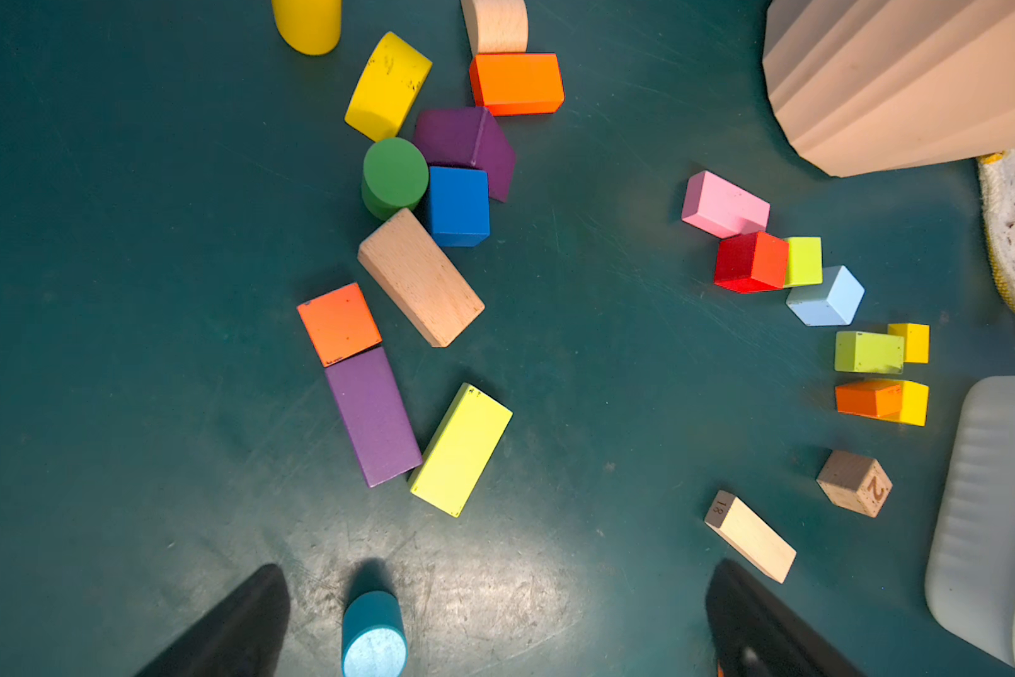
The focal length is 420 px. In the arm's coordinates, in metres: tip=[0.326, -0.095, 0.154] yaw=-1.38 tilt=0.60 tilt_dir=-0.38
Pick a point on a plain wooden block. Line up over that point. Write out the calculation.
Plain wooden block: pixel (402, 258)
Spot straight below the gripper: (409, 445)
Gap right in the picture ≈ -0.006 m
Gap up in the picture ≈ 0.085 m
Picture right, in the arm's axes = (cos(yaw), sin(yaw)) = (cos(-1.38), sin(-1.38)) = (0.190, -0.982)
Picture up, in the arm's axes = (-sin(yaw), cos(yaw)) = (0.982, 0.190)
Move = gap right × picture right + gap up × picture up = -0.006 × (0.190, -0.982) + 0.085 × (0.982, 0.190) = (0.082, 0.022) m
Target = tip + move = (0.326, -0.095) + (0.082, 0.022) = (0.408, -0.073) m
Length of the move = √(0.082² + 0.022²) = 0.085 m
Already lined up (within 0.02 m)? 0.085 ≥ 0.02, so no
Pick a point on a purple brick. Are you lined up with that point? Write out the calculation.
Purple brick: pixel (360, 376)
Spot straight below the gripper: (409, 445)
Gap right in the picture ≈ -0.024 m
Gap up in the picture ≈ 0.033 m
Picture right, in the arm's axes = (cos(yaw), sin(yaw)) = (cos(-1.38), sin(-1.38)) = (0.190, -0.982)
Picture up, in the arm's axes = (-sin(yaw), cos(yaw)) = (0.982, 0.190)
Move = gap right × picture right + gap up × picture up = -0.024 × (0.190, -0.982) + 0.033 × (0.982, 0.190) = (0.028, 0.030) m
Target = tip + move = (0.326, -0.095) + (0.028, 0.030) = (0.354, -0.065) m
Length of the move = √(0.028² + 0.030²) = 0.041 m
Lined up (within 0.02 m)? 0.041 ≥ 0.02, so no
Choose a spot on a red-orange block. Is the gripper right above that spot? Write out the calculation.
Red-orange block: pixel (751, 263)
Spot straight below the gripper: (409, 445)
Gap right in the picture ≈ 0.210 m
Gap up in the picture ≈ 0.095 m
Picture right, in the arm's axes = (cos(yaw), sin(yaw)) = (cos(-1.38), sin(-1.38)) = (0.190, -0.982)
Picture up, in the arm's axes = (-sin(yaw), cos(yaw)) = (0.982, 0.190)
Move = gap right × picture right + gap up × picture up = 0.210 × (0.190, -0.982) + 0.095 × (0.982, 0.190) = (0.133, -0.188) m
Target = tip + move = (0.326, -0.095) + (0.133, -0.188) = (0.459, -0.283) m
Length of the move = √(0.133² + (-0.188)²) = 0.230 m
Lined up (within 0.02 m)? 0.230 ≥ 0.02, so no
